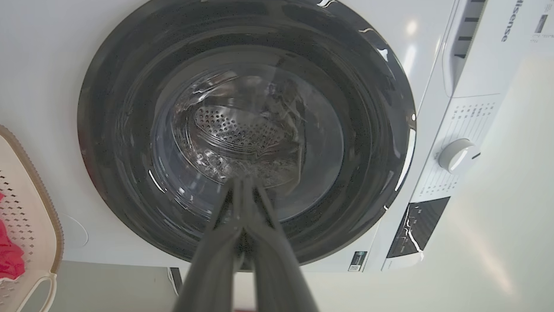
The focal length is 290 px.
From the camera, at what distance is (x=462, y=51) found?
442 mm

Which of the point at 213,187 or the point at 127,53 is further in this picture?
the point at 213,187

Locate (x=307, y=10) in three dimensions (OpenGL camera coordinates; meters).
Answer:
(0.036, 0.174, -0.356)

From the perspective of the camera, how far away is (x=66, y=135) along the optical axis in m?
0.452

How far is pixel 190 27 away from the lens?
0.351 m

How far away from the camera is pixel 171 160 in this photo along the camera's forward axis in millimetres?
505

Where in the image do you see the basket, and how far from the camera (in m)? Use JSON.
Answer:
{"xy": [40, 198], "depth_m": 0.448}

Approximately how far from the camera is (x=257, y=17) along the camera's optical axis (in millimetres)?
348

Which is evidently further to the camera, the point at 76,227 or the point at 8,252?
the point at 76,227

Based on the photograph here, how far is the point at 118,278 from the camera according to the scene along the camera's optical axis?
3.304 feet

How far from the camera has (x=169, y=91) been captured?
1.385 ft

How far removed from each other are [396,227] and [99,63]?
0.618 meters

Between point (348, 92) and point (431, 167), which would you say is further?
point (431, 167)

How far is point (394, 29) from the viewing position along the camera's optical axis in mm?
407

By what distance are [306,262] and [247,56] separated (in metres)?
0.407

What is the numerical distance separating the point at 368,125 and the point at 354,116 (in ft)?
0.082

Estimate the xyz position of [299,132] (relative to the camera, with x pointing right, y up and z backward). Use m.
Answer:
(0.035, 0.039, -0.490)

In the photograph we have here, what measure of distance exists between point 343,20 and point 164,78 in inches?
9.79
